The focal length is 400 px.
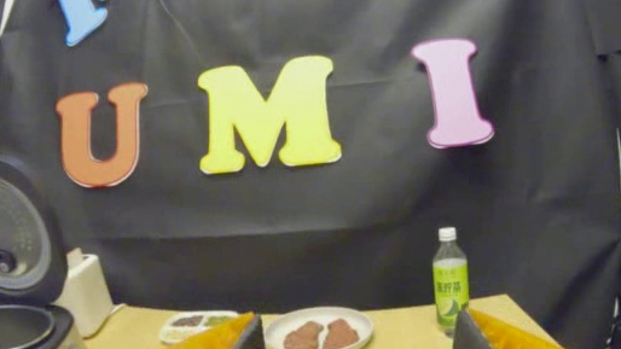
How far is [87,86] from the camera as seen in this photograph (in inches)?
38.75

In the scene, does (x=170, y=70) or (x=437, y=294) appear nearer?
(x=437, y=294)

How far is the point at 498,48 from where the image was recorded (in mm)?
862

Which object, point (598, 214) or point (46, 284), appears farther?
point (598, 214)

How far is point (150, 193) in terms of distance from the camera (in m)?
0.971

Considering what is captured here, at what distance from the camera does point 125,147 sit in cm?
98.1

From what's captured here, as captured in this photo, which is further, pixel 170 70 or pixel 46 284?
pixel 170 70

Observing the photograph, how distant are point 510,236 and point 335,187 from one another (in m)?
0.470

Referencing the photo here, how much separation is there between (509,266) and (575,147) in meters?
0.398

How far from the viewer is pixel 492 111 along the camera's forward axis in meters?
0.876

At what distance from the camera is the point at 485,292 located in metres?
0.879

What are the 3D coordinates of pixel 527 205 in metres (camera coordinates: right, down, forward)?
(0.546, 0.094, 0.862)

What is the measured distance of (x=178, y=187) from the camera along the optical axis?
38.13 inches

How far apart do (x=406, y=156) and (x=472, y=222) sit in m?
0.254

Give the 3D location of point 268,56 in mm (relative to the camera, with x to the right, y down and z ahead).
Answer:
(-117, -358, 986)

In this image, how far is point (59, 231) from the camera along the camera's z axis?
1.572 feet

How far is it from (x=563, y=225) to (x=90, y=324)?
1182mm

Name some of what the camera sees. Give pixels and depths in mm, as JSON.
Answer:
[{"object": "plate", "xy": [319, 332], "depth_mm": 703}]
